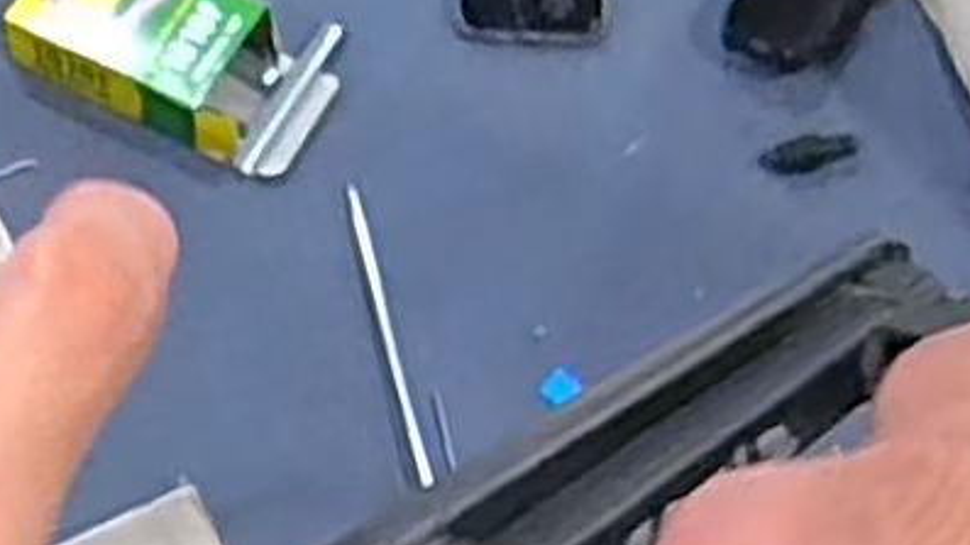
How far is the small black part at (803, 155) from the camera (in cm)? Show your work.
Edges: (759, 166), (856, 138)
Physical size ≈ 5.2 cm
Size in pixels = √((856 − 759)² + (166 − 138)²) = 101 px
Focal length ≈ 1650 px
Distance = focal length × physical size / size in pixels = 1650 × 5.2 / 101 = 85.0 cm
